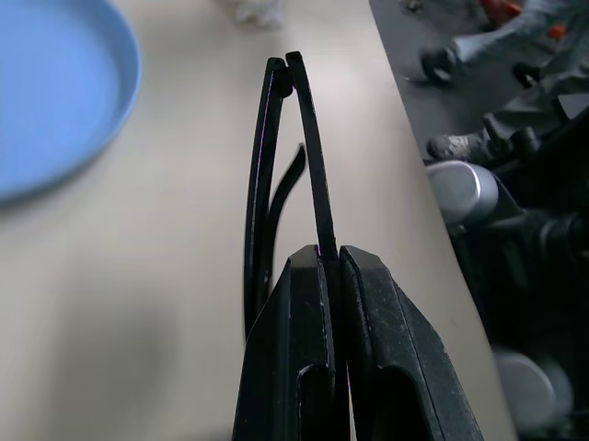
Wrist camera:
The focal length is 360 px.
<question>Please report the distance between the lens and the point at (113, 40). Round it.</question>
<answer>9 inches</answer>
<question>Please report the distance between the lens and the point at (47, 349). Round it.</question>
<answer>7 inches</answer>
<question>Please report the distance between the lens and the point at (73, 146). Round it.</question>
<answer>8 inches</answer>
